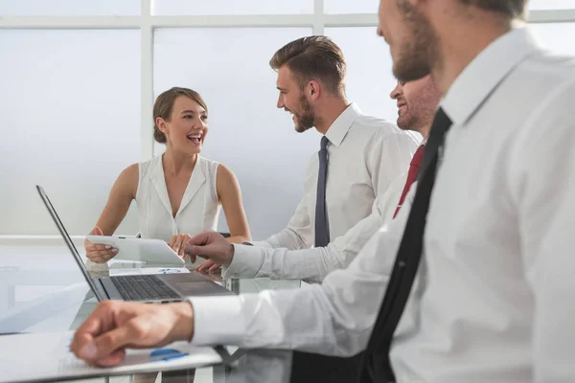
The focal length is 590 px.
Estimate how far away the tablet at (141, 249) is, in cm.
225.6
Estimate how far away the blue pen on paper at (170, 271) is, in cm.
210.4
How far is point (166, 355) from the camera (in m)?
0.961
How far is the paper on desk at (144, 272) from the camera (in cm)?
210.9
